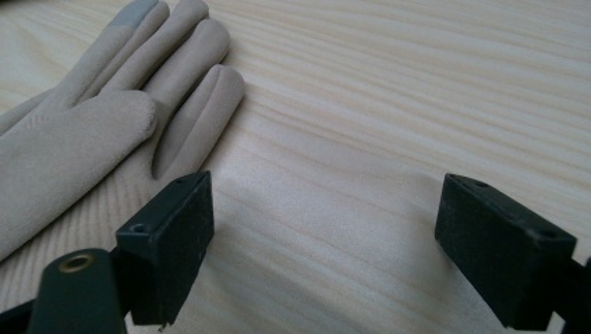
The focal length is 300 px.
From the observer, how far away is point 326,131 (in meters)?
0.126

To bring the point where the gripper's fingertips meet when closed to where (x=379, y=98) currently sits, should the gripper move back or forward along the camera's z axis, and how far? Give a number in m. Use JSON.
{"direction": "forward", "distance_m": 0.023}

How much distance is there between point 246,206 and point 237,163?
0.019m

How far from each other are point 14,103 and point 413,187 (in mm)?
172

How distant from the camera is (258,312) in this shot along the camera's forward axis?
0.093 meters

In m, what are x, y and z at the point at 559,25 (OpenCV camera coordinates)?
(0.137, -0.073, 0.156)

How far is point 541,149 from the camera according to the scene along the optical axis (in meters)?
0.121

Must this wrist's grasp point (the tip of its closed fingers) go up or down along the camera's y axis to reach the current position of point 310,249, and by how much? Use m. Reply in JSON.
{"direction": "down", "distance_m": 0.022}

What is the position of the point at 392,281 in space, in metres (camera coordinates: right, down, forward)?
(0.031, 0.037, 0.097)

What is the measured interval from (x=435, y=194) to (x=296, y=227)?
0.175ft

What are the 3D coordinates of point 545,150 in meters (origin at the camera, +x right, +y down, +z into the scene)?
(0.101, -0.006, 0.121)

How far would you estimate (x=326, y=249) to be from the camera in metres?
0.103

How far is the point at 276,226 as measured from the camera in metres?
0.106

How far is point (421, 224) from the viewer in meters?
0.107

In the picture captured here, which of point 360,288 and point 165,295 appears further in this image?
point 360,288

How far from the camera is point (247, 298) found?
0.095m

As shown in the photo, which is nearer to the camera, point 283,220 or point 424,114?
point 283,220

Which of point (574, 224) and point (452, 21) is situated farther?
point (452, 21)

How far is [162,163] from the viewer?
98 mm

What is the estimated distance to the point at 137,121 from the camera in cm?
10.3

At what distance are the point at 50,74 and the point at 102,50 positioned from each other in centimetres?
3.8

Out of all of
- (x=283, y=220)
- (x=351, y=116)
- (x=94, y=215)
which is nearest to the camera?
(x=94, y=215)

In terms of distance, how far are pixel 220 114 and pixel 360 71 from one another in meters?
0.068

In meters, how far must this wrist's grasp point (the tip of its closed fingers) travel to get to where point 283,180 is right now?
0.014

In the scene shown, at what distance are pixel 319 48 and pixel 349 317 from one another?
0.121m

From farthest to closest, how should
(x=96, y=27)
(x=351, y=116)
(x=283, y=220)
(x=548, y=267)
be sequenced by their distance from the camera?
1. (x=96, y=27)
2. (x=351, y=116)
3. (x=283, y=220)
4. (x=548, y=267)

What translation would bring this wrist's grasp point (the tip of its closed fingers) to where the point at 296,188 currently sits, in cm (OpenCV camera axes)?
(-0.8, 0.2, 0.1)
